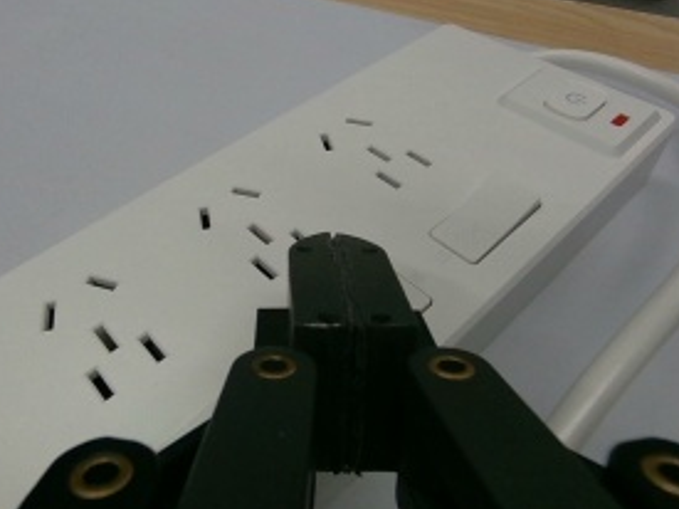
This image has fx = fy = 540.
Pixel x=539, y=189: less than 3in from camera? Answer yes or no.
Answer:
No
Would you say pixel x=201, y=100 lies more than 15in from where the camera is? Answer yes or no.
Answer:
No
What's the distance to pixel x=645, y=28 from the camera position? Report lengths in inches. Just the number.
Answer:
11.4
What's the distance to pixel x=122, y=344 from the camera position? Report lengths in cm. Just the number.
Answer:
11.0
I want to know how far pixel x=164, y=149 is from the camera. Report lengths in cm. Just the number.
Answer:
19.1
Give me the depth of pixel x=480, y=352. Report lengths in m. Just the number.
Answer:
0.142
